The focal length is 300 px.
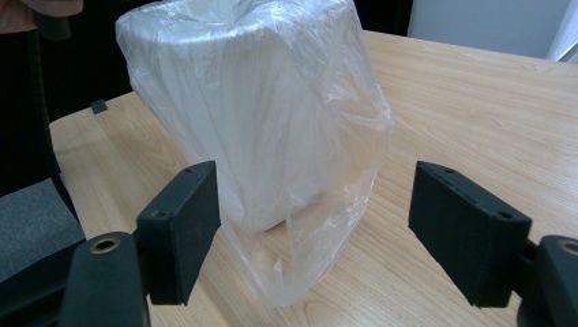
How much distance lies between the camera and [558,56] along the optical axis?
1558mm

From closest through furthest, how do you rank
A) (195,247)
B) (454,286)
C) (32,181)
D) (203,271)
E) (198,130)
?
(195,247) < (198,130) < (454,286) < (203,271) < (32,181)

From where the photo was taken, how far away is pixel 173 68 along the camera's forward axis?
14.3cm

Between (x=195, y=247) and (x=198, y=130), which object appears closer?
(x=195, y=247)

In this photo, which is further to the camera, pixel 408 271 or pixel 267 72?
pixel 408 271

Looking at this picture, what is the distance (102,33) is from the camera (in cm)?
89.9

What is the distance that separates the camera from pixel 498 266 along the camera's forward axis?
0.069m

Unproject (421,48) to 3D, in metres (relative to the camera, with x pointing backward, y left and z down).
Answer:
(-0.518, -0.235, -0.202)

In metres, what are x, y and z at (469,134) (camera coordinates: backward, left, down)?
(-0.312, -0.192, -0.031)

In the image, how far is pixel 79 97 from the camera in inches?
36.82

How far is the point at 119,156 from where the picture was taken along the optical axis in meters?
0.352

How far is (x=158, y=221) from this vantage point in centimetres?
6.6

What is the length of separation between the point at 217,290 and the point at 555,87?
454mm

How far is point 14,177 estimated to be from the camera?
100.4 cm

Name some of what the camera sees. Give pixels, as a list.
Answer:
- clear plastic bag [341,136]

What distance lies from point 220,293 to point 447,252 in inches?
6.47

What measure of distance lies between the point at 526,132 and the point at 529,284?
31.4 cm

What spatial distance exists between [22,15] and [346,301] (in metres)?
0.336
